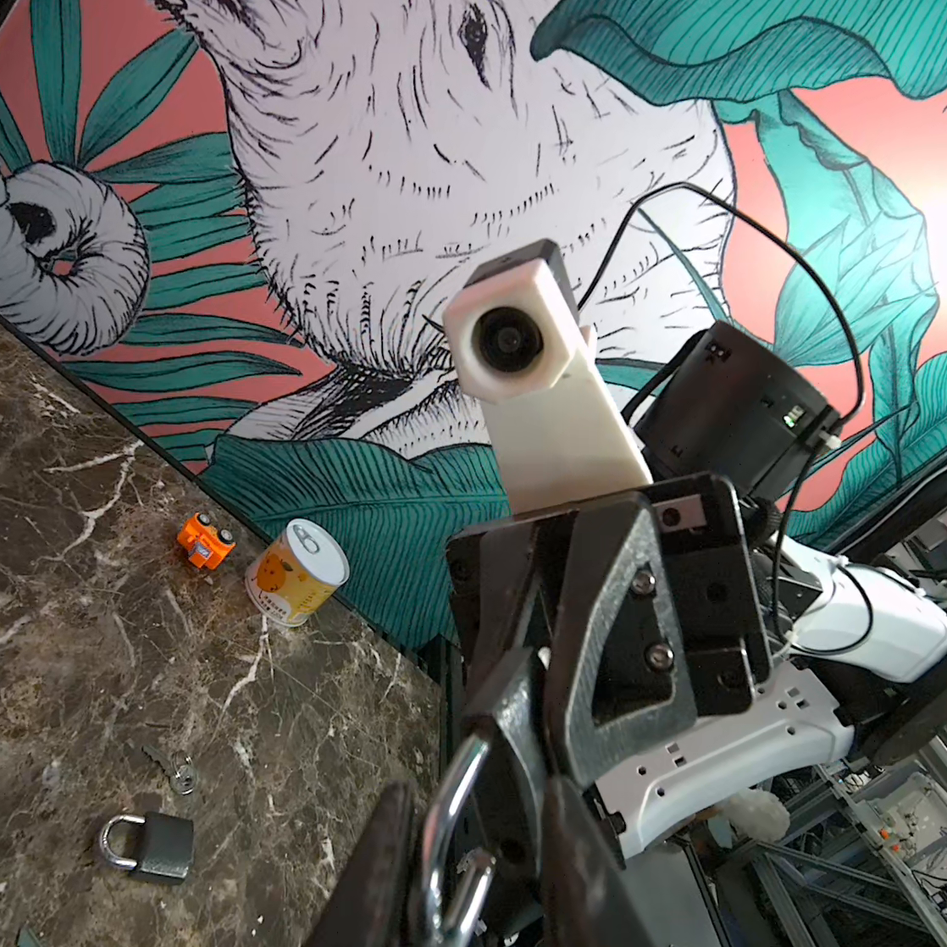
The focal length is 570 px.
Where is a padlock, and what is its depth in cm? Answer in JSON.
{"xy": [163, 849], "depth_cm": 32.3}
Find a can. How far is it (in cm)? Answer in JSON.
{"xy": [299, 570], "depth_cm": 51.8}
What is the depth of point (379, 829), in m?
0.08
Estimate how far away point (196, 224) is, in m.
0.57
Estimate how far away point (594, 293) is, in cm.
61.1
